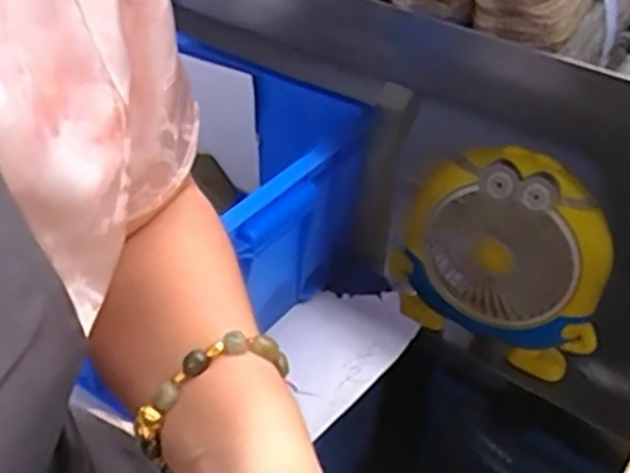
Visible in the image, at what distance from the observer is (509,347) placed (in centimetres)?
93.3

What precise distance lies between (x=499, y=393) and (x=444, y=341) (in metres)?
0.093

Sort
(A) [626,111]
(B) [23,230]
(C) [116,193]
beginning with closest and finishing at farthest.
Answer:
(B) [23,230]
(C) [116,193]
(A) [626,111]

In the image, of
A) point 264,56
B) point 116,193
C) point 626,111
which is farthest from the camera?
point 264,56

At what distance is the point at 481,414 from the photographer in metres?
0.992

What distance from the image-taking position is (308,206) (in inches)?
29.30

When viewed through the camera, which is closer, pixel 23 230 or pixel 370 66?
pixel 23 230

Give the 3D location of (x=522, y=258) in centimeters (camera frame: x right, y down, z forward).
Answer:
(23.6, 2.5, 86.0)

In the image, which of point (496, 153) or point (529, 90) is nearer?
point (529, 90)

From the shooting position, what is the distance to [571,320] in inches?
33.80

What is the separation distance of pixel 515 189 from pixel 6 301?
26.46 inches

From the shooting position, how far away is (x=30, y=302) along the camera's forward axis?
0.803ft

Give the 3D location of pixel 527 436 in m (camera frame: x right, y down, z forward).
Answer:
(0.267, 0.251, 0.947)

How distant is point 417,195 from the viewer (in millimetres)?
915

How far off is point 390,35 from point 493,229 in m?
0.292

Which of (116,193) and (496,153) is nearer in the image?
(116,193)

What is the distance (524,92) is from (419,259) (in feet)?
1.164

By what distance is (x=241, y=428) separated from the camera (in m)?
0.280

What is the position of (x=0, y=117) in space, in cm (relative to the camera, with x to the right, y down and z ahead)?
(-9.3, -3.5, 22.2)

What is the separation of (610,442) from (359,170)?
42.3 centimetres

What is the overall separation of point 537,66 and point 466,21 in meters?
0.066

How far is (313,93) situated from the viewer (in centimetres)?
80.3

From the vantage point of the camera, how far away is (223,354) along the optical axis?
32.1 centimetres
